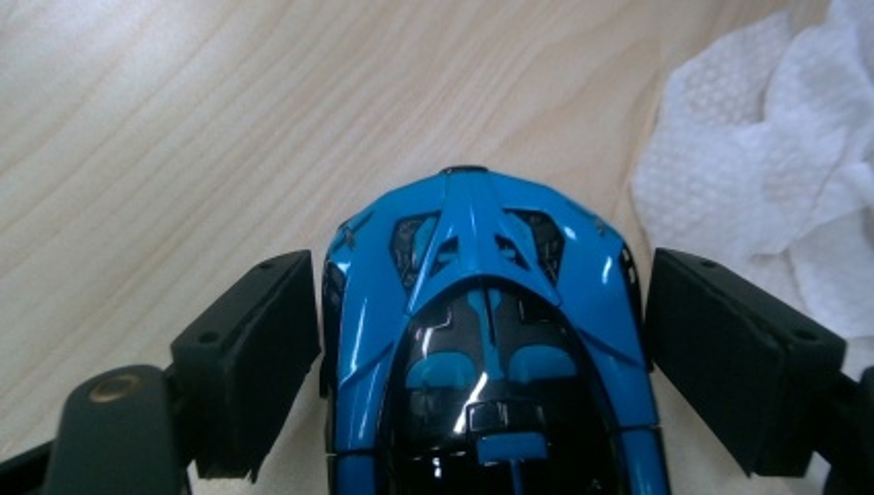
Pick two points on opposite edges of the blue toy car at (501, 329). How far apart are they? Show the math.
True span ~ 5.7 cm
Endpoints: (324, 331), (637, 329)
Span in pixels = sqrt((637 - 324)**2 + (331 - 329)**2) = 313 px
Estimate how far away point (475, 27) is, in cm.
14.5
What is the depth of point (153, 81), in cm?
13.3
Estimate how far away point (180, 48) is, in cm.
13.7
